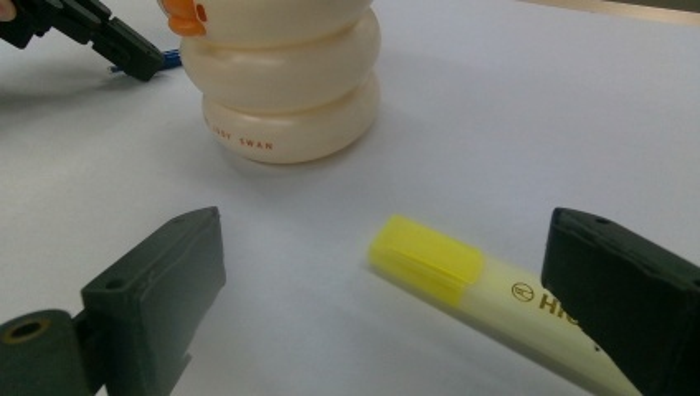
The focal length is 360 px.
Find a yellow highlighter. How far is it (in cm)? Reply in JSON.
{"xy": [496, 301], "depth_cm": 12.4}
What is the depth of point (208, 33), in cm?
14.2
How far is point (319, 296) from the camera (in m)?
0.143
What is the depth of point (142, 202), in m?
0.184
